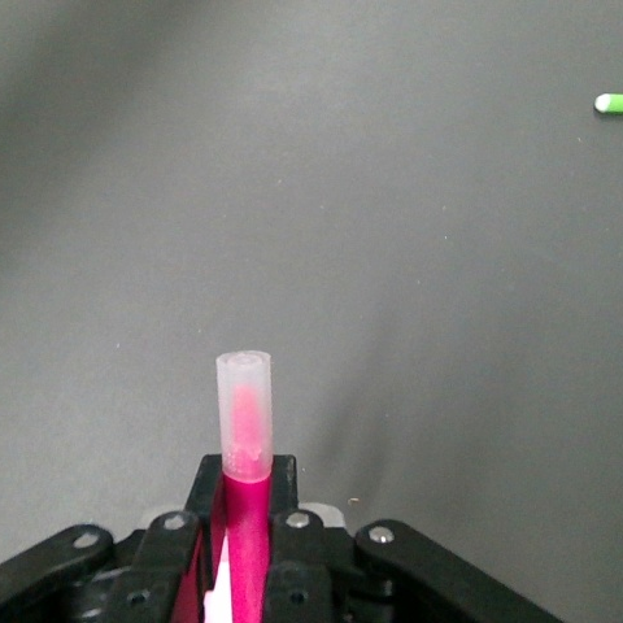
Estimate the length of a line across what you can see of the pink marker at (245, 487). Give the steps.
True size ≈ 1.2 cm
Endpoints: (227, 488), (269, 486)
Apparent size = √((269 − 227)² + (488 − 486)²) = 42 px
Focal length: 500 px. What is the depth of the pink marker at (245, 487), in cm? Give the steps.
Distance from the camera = focal length × true size ÷ apparent size = 500 × 1.2 ÷ 42 = 14.3 cm
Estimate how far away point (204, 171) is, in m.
0.447
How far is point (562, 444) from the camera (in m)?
0.412
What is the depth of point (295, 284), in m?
0.428
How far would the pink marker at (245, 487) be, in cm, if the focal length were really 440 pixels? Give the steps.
Distance from the camera = focal length × true size ÷ apparent size = 440 × 1.2 ÷ 42 = 12.6 cm
